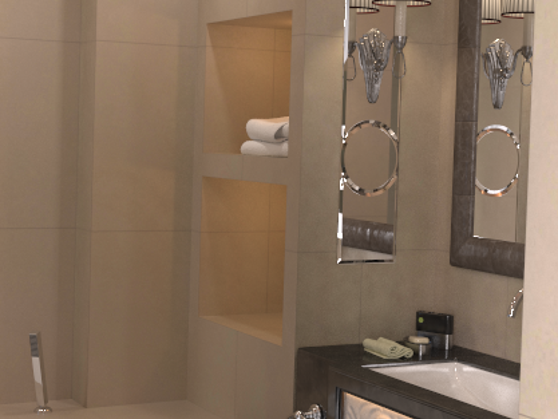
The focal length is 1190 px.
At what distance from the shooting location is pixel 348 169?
3.56 meters

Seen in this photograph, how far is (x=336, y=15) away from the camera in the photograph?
3.51 metres

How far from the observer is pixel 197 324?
412 cm

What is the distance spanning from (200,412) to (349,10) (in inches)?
57.1

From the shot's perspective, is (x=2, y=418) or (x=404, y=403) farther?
(x=2, y=418)

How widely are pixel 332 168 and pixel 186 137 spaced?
776 mm

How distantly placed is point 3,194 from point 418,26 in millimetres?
1490

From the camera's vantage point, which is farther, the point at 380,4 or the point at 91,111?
the point at 91,111

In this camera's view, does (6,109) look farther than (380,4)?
Yes

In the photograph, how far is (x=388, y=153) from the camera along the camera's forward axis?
143 inches

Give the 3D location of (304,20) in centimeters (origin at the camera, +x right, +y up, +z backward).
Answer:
(7, 55, -346)

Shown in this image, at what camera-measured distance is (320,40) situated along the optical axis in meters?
3.49

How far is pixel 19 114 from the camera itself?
3.99 meters

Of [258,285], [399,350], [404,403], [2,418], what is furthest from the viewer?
[258,285]

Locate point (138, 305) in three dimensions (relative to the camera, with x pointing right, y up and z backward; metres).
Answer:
(-0.48, -0.33, -4.09)

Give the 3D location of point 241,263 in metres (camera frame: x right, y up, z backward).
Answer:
(-0.13, -0.19, -4.18)

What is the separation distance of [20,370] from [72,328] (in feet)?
0.74

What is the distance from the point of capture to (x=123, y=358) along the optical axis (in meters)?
4.08

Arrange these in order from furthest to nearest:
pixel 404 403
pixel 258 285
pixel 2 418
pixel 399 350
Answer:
pixel 258 285
pixel 2 418
pixel 399 350
pixel 404 403

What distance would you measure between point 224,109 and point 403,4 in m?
0.91

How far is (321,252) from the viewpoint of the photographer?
11.6ft

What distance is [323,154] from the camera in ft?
11.5

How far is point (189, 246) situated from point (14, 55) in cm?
89
